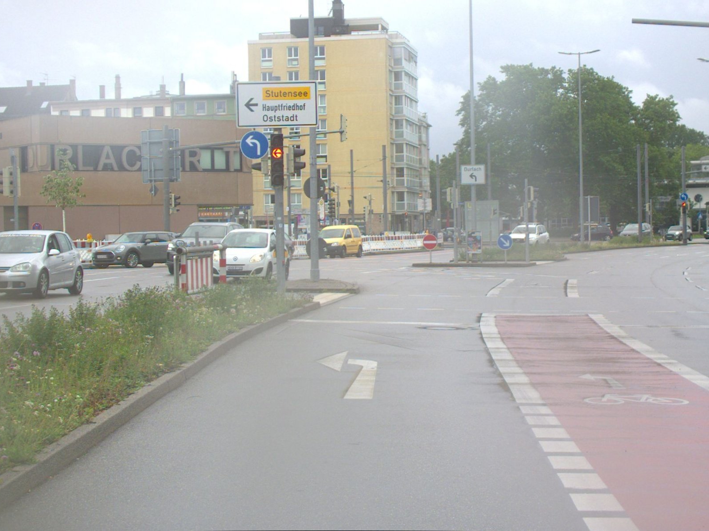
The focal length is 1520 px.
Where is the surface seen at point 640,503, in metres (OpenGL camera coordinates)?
(1.61, -1.33, -8.55)

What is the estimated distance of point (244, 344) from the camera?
18.2 meters

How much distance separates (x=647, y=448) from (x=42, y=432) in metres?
4.17

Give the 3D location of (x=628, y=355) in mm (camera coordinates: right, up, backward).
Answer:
(3254, -1067, -18105)

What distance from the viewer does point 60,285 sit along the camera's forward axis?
3224cm

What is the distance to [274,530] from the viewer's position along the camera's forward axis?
7607 mm

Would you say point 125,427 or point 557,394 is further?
point 557,394

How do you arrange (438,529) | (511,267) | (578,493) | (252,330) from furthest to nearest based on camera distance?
(511,267), (252,330), (578,493), (438,529)

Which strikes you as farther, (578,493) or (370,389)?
(370,389)

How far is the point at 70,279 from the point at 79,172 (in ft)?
128

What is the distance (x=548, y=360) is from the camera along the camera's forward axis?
689 inches

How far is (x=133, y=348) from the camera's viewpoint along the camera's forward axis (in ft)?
47.7

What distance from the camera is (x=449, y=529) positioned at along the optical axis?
7.78m

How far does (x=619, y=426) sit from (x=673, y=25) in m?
19.9

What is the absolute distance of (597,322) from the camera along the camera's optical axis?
80.2 ft

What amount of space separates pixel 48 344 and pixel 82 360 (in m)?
1.42

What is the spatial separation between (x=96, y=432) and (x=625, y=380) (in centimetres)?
669

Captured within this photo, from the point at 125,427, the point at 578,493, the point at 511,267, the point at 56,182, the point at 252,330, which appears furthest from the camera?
the point at 56,182

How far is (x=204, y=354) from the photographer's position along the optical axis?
15.9 m

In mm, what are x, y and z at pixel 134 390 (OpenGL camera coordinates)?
(-1833, -1036, -12622)

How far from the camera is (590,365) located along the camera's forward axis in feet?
55.8

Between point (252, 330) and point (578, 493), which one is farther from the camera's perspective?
point (252, 330)

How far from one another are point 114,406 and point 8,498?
3774 millimetres
